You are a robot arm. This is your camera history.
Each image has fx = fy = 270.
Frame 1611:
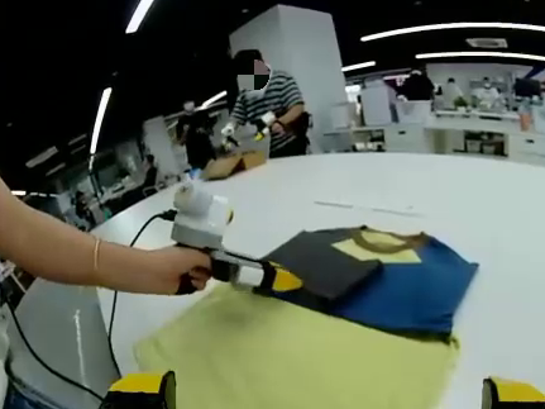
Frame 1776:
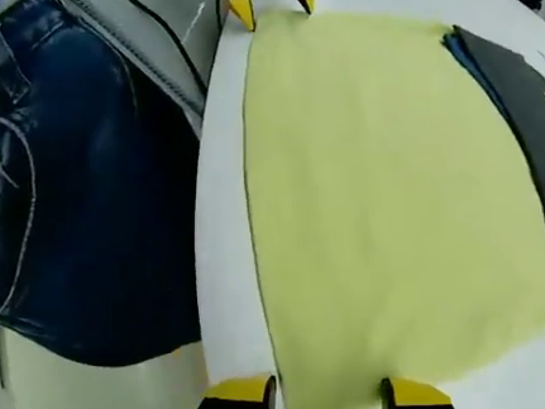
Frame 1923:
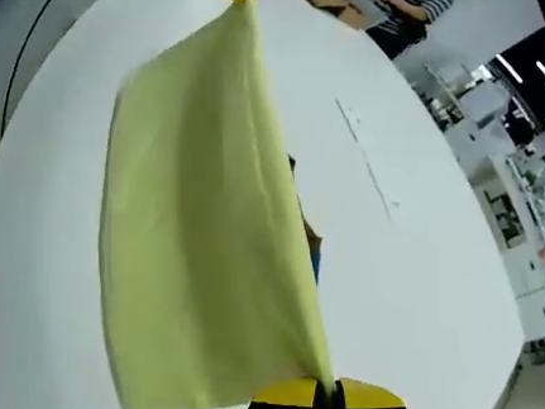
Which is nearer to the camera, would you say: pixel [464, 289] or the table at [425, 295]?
Measured from the camera, the closer of pixel [464, 289] and the table at [425, 295] is the table at [425, 295].
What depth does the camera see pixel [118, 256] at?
The z-distance from the camera to pixel [118, 256] is 18.6 centimeters.
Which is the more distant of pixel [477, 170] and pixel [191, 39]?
Given pixel [477, 170] and pixel [191, 39], the farther one from the lens is pixel [477, 170].
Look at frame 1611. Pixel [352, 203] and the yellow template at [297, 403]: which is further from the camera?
Given pixel [352, 203] and the yellow template at [297, 403], the farther one from the lens is pixel [352, 203].
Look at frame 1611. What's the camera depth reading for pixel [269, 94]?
Looking through the camera, pixel [269, 94] is about 163.1 centimeters away.
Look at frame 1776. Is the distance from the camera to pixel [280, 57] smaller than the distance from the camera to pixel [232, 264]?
nope
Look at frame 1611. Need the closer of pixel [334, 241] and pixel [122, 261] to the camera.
In the comparison between pixel [334, 241] and pixel [122, 261], the closer to the camera is pixel [122, 261].
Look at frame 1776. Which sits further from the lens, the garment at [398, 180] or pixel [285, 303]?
From the camera's viewpoint, the farther of pixel [285, 303] and the garment at [398, 180] is the garment at [398, 180].
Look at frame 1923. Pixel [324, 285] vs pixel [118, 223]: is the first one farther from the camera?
yep
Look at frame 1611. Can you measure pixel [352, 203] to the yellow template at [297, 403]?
Pixel [352, 203] and the yellow template at [297, 403] sit about 49.8 centimeters from each other.
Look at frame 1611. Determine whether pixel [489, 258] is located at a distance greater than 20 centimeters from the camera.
yep
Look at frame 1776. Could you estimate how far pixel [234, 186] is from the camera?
Pixel [234, 186] appears at a camera distance of 15.7 centimeters.
